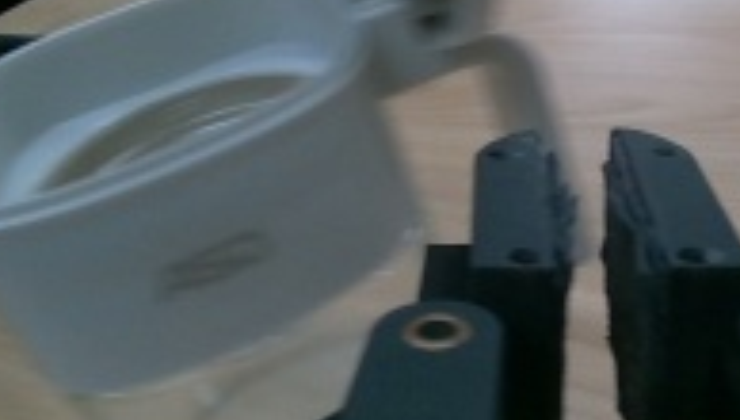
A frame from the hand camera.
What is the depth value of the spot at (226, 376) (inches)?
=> 9.5
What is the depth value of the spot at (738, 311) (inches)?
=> 2.9
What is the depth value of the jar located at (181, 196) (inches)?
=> 5.1
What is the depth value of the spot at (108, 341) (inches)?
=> 5.5
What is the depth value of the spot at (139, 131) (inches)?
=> 7.2
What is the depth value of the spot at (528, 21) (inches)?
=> 14.3
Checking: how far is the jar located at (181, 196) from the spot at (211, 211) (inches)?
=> 0.2
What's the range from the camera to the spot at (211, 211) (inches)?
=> 5.2
